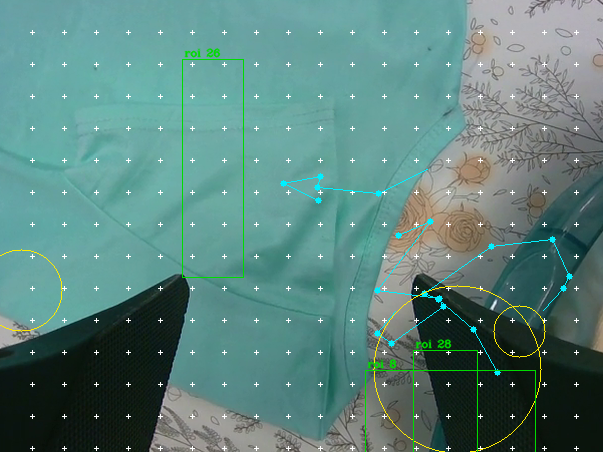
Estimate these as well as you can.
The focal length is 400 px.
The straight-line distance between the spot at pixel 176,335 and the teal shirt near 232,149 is 14.5cm.
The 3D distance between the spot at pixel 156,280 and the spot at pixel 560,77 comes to 28.9cm.
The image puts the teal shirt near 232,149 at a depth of 25.2cm.
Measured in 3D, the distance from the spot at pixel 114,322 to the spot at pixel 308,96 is 19.5cm.
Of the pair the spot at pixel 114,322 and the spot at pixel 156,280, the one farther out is the spot at pixel 156,280.
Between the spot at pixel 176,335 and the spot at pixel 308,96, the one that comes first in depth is the spot at pixel 176,335.
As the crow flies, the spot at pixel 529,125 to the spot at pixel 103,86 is 27.3cm.
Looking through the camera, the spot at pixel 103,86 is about 25.3cm away.
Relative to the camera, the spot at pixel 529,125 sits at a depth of 25.0cm.
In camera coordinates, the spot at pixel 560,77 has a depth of 25.0cm.
